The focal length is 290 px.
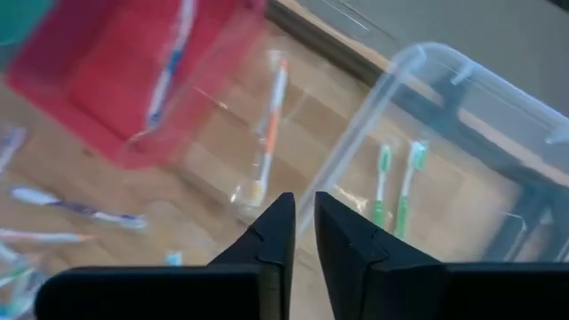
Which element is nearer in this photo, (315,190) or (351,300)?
(351,300)

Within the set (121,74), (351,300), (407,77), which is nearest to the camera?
(351,300)

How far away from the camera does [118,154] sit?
366 millimetres

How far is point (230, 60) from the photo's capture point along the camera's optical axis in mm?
361

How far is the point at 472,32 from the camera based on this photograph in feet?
1.197

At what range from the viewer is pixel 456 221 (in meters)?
0.351

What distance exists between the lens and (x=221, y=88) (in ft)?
1.211

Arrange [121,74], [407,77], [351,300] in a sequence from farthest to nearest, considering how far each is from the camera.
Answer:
[121,74] → [407,77] → [351,300]

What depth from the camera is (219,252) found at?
356 mm

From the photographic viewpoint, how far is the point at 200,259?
356mm

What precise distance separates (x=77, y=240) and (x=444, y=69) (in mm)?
493

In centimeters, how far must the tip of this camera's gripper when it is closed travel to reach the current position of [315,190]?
25.0

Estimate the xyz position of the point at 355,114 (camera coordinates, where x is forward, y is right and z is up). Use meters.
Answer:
(0.362, 0.091, 0.056)

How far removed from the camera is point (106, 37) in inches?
14.95

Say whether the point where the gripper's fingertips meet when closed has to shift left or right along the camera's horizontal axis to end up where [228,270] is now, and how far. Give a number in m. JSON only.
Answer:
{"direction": "left", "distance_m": 0.017}

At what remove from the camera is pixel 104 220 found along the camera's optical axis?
36.1 cm

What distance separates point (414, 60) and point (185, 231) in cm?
34.8

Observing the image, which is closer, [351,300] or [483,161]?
[351,300]

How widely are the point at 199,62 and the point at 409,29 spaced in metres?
0.272

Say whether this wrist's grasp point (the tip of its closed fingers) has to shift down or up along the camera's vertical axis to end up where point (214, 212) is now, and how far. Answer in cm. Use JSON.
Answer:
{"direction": "down", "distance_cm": 4.9}

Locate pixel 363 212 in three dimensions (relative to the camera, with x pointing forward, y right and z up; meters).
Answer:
(0.354, 0.099, -0.066)

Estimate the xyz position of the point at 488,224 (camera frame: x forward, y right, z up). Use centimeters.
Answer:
(34.9, 25.2, -8.0)

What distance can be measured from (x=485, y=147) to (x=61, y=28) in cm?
52.1

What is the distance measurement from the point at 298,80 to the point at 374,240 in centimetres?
32.0

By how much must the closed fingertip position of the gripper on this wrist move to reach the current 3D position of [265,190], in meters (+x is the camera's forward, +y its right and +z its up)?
(0.249, -0.031, -0.021)

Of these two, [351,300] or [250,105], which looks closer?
[351,300]

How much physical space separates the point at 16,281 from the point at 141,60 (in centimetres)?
31.3
